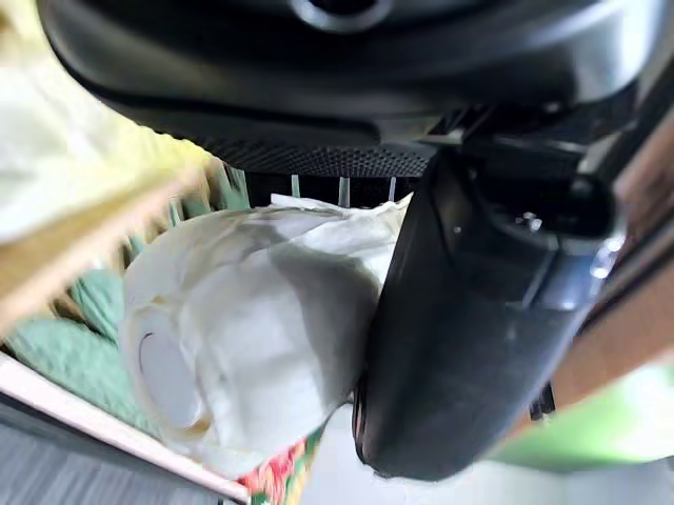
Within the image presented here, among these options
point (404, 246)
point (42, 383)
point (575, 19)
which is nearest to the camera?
point (575, 19)

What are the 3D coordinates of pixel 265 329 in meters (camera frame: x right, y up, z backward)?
(-0.020, -0.015, -0.072)

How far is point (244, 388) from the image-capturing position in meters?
0.072

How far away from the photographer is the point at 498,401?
0.205 ft

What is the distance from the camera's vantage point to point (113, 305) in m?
0.263

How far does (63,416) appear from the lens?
0.232 metres

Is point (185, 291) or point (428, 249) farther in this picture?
point (185, 291)

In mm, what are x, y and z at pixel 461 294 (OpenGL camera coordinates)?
(18, -5, -54)

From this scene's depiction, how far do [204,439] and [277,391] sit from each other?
0.021 metres

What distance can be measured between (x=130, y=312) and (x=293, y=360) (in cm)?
4.7

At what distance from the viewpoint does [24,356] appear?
0.200 metres

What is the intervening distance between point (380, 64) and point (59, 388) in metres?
0.301

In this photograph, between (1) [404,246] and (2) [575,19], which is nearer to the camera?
(2) [575,19]

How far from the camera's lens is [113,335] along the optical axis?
0.264 metres

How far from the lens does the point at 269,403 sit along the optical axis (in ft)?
0.238

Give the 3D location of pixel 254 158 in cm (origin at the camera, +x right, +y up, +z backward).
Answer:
(-2.4, 2.6, -7.7)

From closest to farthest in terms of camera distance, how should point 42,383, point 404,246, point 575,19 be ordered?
1. point 575,19
2. point 404,246
3. point 42,383

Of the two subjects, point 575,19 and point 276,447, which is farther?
point 276,447

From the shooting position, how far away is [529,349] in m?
0.056

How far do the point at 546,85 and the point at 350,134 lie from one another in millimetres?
31

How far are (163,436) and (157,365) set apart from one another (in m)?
0.019

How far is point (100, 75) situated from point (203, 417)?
70 millimetres

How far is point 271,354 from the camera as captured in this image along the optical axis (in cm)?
7.2
